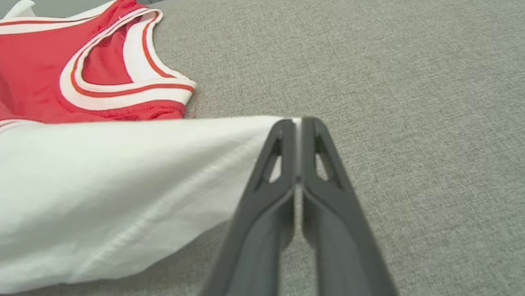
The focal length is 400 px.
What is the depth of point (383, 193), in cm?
17.1
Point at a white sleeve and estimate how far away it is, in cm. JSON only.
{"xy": [93, 194], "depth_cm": 12.4}
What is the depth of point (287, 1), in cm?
32.1
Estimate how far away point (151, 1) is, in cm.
66.6
